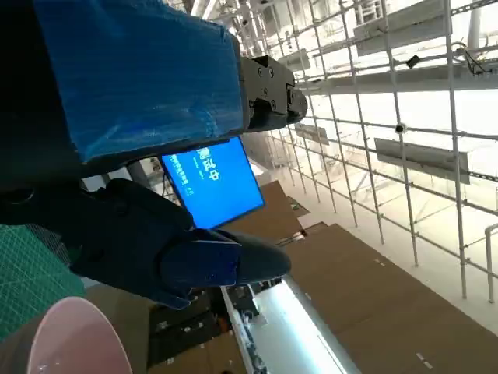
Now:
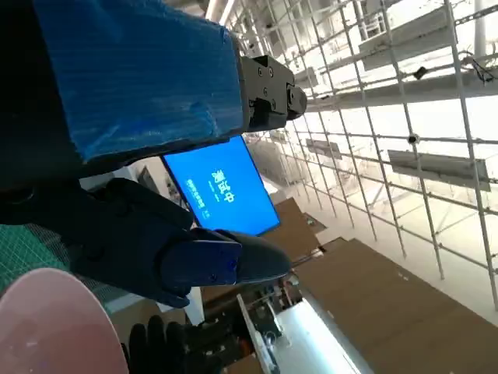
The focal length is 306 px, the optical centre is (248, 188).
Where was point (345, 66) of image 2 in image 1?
[339, 50]
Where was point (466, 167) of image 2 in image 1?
[449, 159]
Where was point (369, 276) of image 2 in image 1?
[347, 261]
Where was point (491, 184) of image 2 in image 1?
[470, 177]
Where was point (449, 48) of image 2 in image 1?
[443, 38]
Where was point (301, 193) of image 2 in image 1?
[286, 177]
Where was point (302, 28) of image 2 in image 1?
[297, 6]
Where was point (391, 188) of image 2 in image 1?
[374, 176]
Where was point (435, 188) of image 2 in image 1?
[417, 178]
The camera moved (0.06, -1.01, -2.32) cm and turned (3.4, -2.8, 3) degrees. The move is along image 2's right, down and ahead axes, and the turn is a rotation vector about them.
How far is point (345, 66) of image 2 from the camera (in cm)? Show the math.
In image 1: (339, 50)
Lens distortion: small
Without the rotation = (339, 50) rotated by (-3.4, 2.8, -3) degrees = (346, 65)
Parallax in x = 346 − 345 = 1 px, too small to triangulate
Estimated depth ≈ 364.4 cm
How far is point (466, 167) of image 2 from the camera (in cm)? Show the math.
In image 1: (449, 159)
Lens distortion: small
Without the rotation = (449, 159) rotated by (-3.4, 2.8, -3) degrees = (469, 165)
Parallax in x = 469 − 466 = 3 px, too small to triangulate
Estimated depth ≈ 264.7 cm
